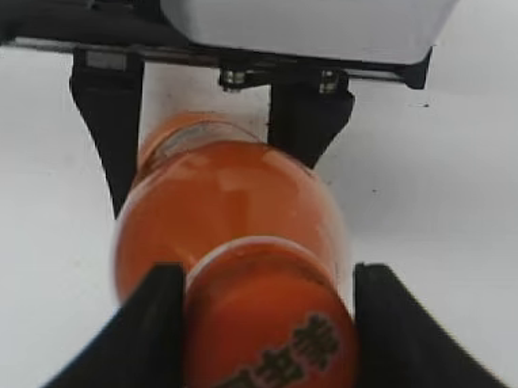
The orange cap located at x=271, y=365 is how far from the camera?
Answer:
0.102 m
